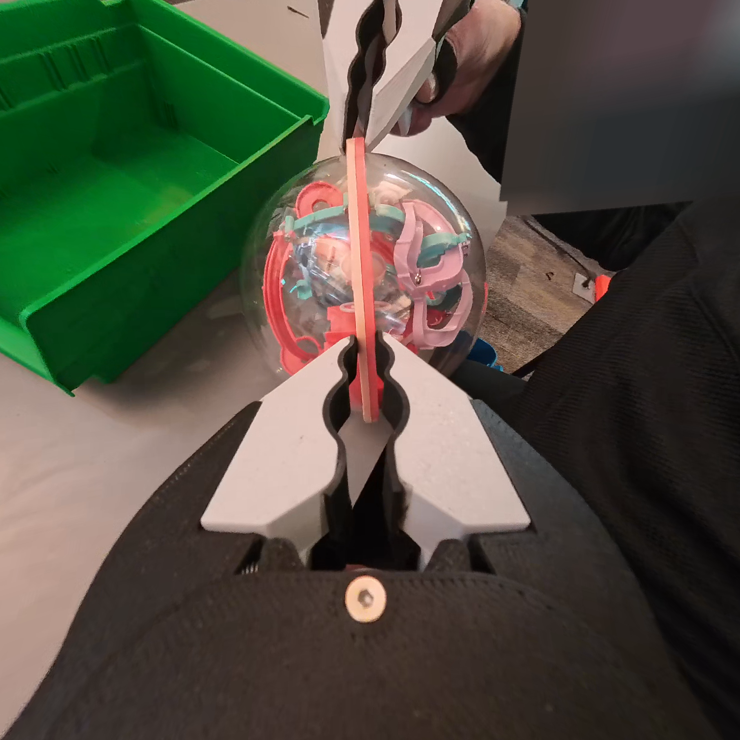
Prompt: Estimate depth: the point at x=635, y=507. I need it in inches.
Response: It's roughly 6.9 in from the lens.

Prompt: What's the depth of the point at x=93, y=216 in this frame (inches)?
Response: About 11.4 in from the camera.

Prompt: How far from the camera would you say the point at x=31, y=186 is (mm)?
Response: 287 mm.

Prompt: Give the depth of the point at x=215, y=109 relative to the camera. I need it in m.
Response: The depth is 0.329 m.

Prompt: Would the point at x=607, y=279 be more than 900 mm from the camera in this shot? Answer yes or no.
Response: Yes

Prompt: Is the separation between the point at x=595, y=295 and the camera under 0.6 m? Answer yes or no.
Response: No

